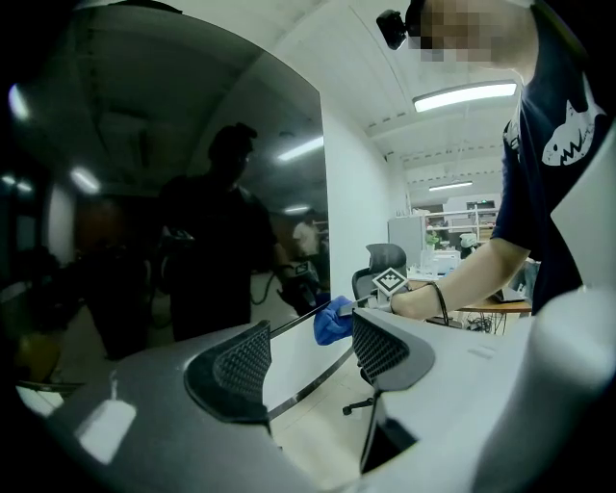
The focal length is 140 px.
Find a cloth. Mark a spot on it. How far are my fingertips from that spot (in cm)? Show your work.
Where the fingertips would meet: at (321, 310), depth ≈ 11.0 cm
Cloth: at (331, 324), depth ≈ 32.3 cm
Forward = object depth - fingertip depth = 32.3 - 11.0 = 21.3 cm
Right of the fingertips ≈ 4.1 cm
Down from the fingertips ≈ 14.1 cm
Distance = √(forward² + right² + down²) = √(21.3² + 4.1² + 14.1²) = 25.9 cm
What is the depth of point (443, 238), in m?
3.256
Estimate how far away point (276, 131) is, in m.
0.251
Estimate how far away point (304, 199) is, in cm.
31.2
